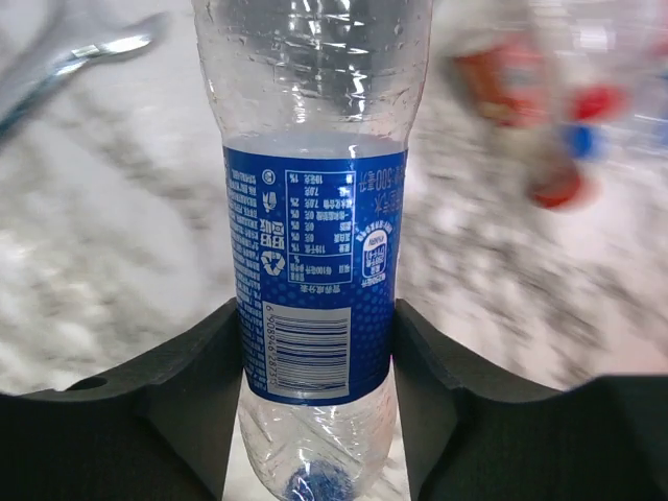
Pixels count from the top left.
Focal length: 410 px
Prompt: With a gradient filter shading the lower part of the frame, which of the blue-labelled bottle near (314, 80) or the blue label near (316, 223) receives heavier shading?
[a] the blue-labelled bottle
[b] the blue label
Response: b

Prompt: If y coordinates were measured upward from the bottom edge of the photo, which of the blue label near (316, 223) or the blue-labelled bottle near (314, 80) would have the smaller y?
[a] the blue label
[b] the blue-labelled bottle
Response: a

